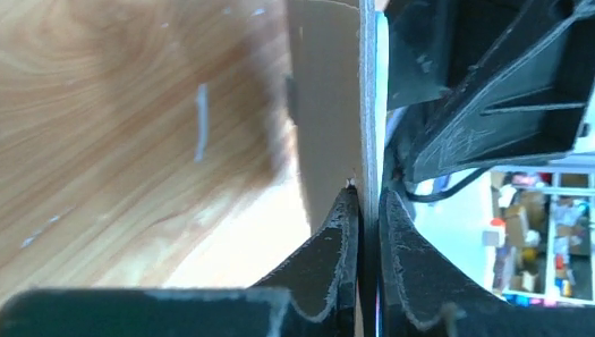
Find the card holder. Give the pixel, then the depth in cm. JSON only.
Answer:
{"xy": [333, 102], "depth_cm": 14.9}

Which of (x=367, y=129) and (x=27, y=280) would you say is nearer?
(x=367, y=129)

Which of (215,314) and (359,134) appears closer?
(215,314)

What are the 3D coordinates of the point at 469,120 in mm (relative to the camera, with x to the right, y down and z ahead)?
(65, -18, 177)

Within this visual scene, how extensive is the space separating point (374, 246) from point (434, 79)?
14.8cm

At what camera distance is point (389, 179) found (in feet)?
1.347

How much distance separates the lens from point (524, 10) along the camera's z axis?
169 mm

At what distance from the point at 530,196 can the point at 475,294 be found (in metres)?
5.236

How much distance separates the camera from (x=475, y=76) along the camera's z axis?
17.2 centimetres

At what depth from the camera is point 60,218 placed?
0.552 ft

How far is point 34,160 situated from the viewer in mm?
160

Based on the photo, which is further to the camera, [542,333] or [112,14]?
[112,14]

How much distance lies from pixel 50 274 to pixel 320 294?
12.2 centimetres

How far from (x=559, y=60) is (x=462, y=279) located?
0.486ft

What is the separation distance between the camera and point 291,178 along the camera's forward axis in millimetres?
286

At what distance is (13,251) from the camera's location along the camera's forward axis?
156 mm

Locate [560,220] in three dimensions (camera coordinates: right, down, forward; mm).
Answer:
(2561, 520, 4482)

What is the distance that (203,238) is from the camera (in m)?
0.225
